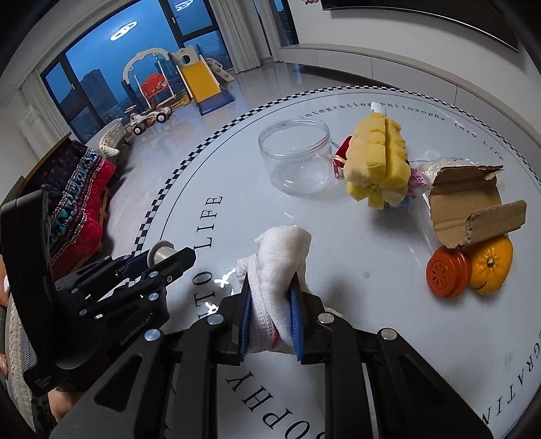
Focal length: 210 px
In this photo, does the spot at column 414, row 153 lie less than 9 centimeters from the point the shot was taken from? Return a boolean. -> False
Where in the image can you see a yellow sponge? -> column 377, row 162
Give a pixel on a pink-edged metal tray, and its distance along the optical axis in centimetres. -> I can't spot any pink-edged metal tray.
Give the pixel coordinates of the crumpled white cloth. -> column 280, row 256
